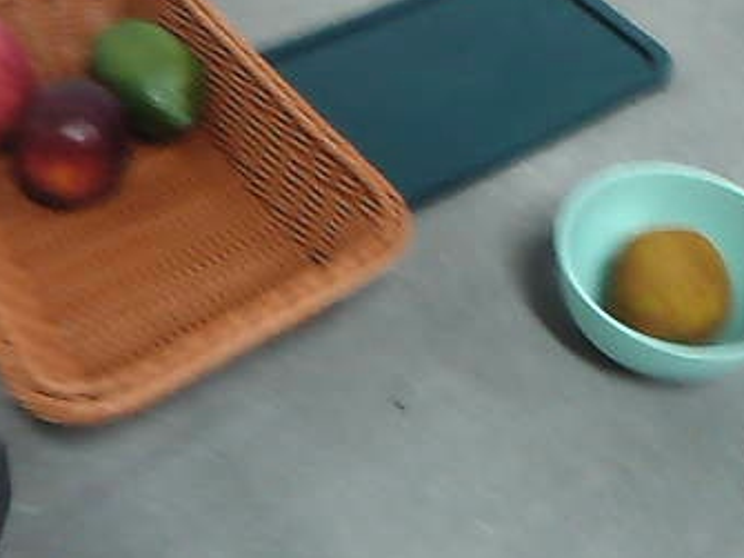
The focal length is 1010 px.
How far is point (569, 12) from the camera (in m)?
0.71
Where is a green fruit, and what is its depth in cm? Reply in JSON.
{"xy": [143, 63], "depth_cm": 54.8}
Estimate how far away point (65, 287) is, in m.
0.51
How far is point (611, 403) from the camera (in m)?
0.50
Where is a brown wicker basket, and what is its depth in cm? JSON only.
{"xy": [247, 223], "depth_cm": 54.9}
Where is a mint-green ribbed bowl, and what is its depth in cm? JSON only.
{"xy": [627, 201], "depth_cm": 53.9}
